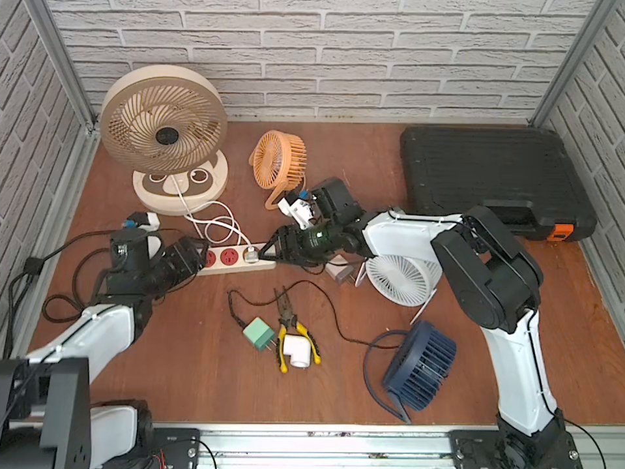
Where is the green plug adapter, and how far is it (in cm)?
(257, 332), 86.0 cm
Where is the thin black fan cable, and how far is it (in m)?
(243, 324), 0.877 m
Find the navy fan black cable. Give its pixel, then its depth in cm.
(393, 331), 88.6 cm
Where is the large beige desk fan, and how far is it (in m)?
(167, 124), 0.873 m
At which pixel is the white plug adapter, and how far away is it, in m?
(298, 347), 0.842 m
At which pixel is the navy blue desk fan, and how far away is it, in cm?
(419, 366), 72.0 cm
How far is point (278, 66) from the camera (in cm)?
113.6
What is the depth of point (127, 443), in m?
0.628
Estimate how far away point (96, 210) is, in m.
1.049
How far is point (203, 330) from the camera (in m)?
0.886
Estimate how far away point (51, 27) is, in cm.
103.3
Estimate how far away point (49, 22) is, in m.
1.019
